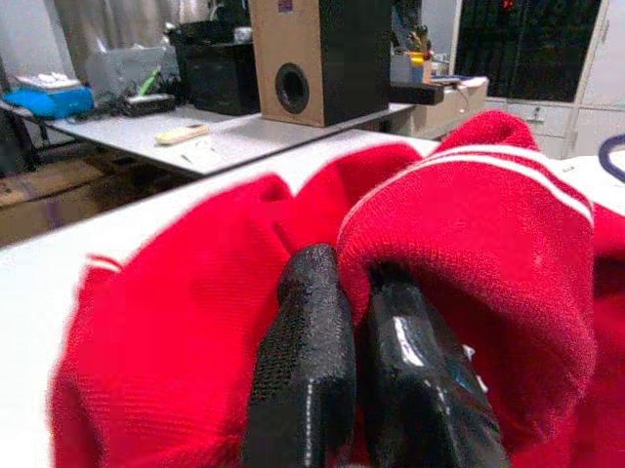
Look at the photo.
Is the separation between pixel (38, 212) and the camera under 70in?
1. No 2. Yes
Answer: 2
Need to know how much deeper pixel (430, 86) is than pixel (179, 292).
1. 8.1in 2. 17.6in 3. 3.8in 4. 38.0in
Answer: 4
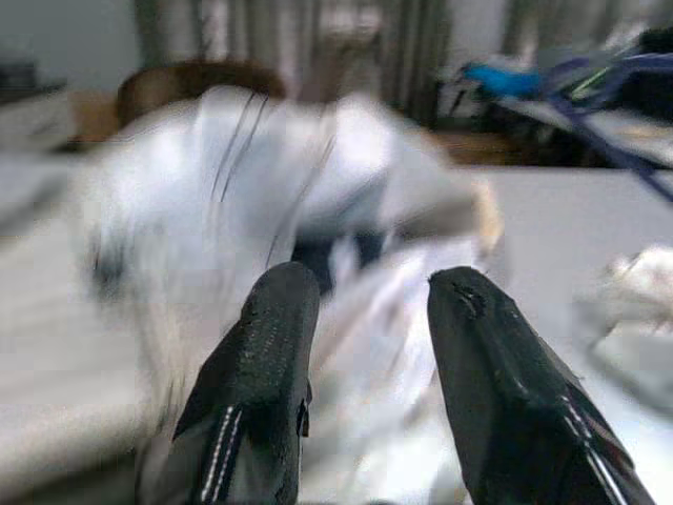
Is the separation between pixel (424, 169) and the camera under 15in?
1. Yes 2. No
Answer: 1
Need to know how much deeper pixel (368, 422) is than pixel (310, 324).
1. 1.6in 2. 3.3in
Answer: 2
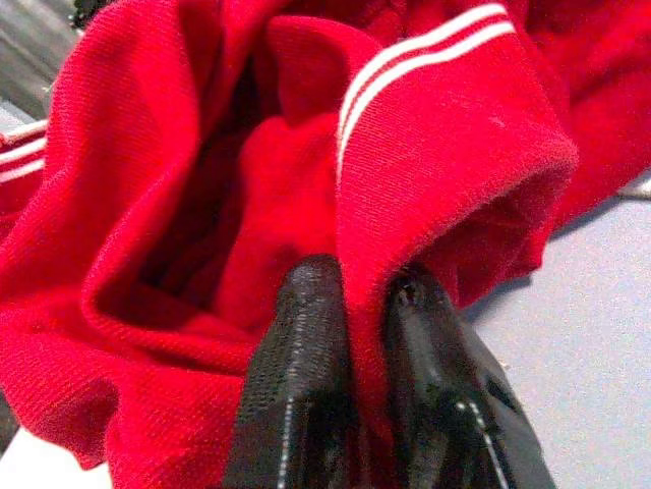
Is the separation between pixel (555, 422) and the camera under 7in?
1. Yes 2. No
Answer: 1
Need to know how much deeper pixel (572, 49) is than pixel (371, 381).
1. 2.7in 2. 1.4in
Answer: 1
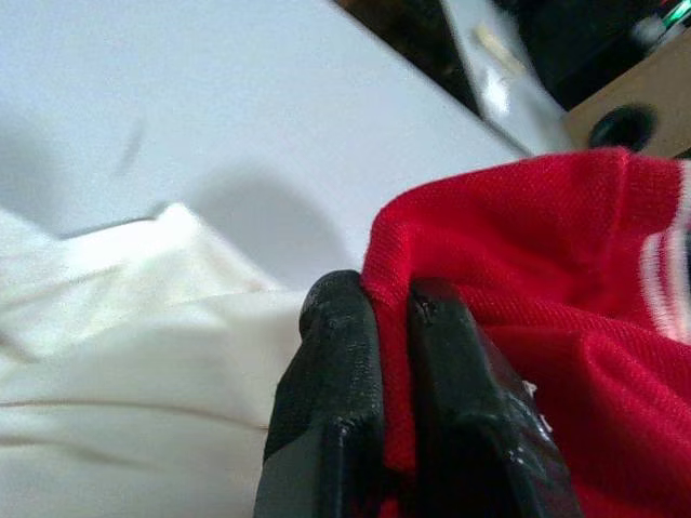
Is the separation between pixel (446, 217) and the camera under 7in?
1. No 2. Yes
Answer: 2
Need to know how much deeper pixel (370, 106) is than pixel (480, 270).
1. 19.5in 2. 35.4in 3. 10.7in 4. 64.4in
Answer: 3
